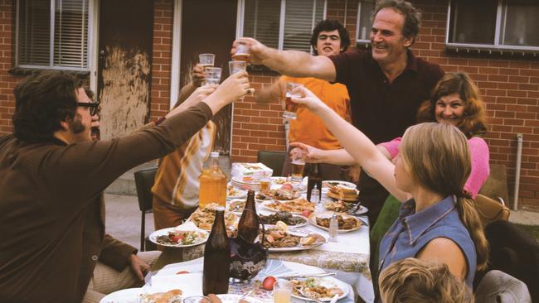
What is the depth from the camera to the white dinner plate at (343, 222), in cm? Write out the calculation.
Opposite edges: (311, 222), (363, 224)
True span across the view ≈ 31.4 cm
Apparent span = √((363 - 311)² + (224 - 222)²) = 52 px
Focal length ≈ 530 px
Distance = focal length × true span / apparent span = 530 × 31.4 / 52 = 320.0 cm
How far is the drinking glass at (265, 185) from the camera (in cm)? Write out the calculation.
Opposite edges: (266, 175), (265, 193)
True span across the view ≈ 13.7 cm
Apparent span = √((266 - 265)² + (193 - 175)²) = 18 px
Distance = focal length × true span / apparent span = 530 × 13.7 / 18 = 403.4 cm
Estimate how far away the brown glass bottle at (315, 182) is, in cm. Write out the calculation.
Opposite edges: (313, 164), (310, 201)
True span across the view ≈ 27.2 cm
Apparent span = √((313 - 310)² + (201 - 164)²) = 37 px
Distance = focal length × true span / apparent span = 530 × 27.2 / 37 = 389.6 cm
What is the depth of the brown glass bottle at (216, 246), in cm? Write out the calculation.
Opposite edges: (218, 207), (214, 294)
True span across the view ≈ 34.3 cm
Apparent span = √((218 - 214)² + (294 - 207)²) = 87 px
Distance = focal length × true span / apparent span = 530 × 34.3 / 87 = 209.0 cm
